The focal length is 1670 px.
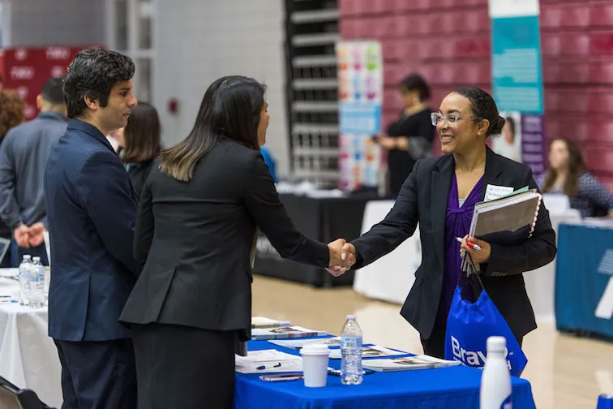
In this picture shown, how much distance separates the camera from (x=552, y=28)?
14393 mm

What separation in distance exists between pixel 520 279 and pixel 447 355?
40cm

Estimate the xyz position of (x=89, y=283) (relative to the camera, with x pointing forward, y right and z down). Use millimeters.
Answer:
(4952, -644, 235)

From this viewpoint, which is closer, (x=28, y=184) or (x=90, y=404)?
(x=90, y=404)

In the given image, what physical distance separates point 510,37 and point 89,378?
29.4 ft

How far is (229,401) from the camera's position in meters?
4.61

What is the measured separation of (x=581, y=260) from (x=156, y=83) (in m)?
14.3

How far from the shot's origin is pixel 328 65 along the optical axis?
19.0 m

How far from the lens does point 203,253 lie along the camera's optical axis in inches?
174

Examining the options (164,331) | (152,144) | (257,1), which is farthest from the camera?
(257,1)

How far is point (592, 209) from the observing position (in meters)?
12.4

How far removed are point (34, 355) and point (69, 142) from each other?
146 cm

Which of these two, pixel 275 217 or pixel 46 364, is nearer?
pixel 275 217

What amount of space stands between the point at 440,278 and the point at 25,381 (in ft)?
6.02

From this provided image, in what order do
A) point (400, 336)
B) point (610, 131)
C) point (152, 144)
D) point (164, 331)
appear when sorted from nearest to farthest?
point (164, 331) < point (152, 144) < point (400, 336) < point (610, 131)

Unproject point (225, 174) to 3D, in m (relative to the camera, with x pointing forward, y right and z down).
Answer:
(4.45, -0.22, -0.08)

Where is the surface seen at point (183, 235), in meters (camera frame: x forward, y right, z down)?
(4.45, -0.33, 0.08)

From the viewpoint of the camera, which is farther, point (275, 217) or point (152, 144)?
point (152, 144)

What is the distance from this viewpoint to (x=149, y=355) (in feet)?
14.8

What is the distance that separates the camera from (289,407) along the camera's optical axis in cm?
430

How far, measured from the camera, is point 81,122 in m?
5.12

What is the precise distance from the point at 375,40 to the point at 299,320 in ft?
21.4

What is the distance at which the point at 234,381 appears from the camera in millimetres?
4622
